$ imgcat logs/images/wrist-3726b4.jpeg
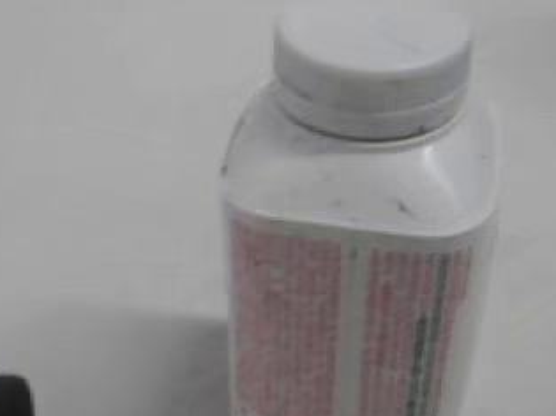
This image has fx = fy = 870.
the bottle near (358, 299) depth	0.174 m
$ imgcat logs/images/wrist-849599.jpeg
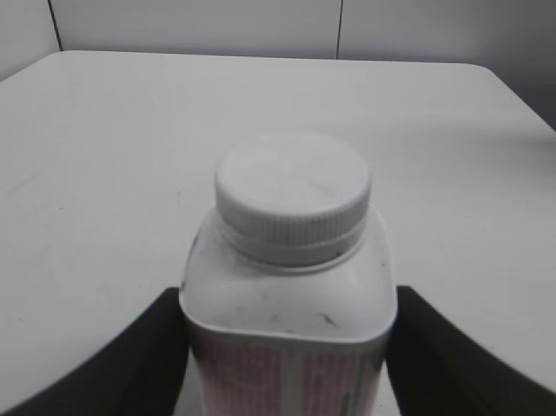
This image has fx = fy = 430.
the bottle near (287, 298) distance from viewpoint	0.097 m
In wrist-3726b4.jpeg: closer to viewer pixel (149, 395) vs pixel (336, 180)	Pixel (336, 180)
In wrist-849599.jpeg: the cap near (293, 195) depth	0.093 m
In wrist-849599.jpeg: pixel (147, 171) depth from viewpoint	0.340 m
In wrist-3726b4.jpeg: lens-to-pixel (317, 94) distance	0.159 m
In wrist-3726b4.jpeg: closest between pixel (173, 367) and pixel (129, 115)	Pixel (173, 367)
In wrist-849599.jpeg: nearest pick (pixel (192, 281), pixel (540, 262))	Pixel (192, 281)
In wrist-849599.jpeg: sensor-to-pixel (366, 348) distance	0.102 m
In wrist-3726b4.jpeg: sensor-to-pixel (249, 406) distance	0.205 m
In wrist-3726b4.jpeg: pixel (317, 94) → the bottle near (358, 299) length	0.043 m
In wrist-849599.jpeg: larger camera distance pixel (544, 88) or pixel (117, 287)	Pixel (544, 88)
